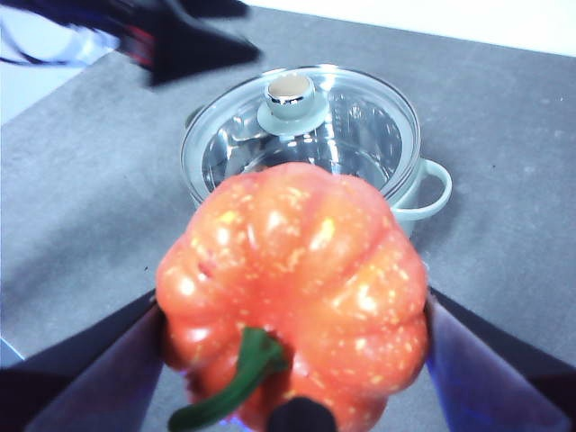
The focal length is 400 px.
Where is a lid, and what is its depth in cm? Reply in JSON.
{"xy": [304, 130], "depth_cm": 37.5}
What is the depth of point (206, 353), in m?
0.095
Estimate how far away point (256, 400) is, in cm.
8.3
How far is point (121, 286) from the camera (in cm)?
48.6
